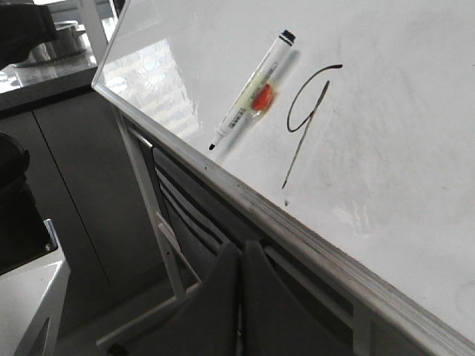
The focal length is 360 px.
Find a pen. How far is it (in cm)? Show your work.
Pixel: (280, 46)
Endpoints: (212, 148), (290, 32)
Size in the image = √((290 - 212)² + (148 - 32)²) = 140 px
Physical size ≈ 14.0 cm
Distance from the camera = focal length × physical size / size in the image = 360 × 14.0 / 140 = 36.0 cm
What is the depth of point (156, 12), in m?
0.648
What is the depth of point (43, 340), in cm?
44.1
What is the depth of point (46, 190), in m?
1.075
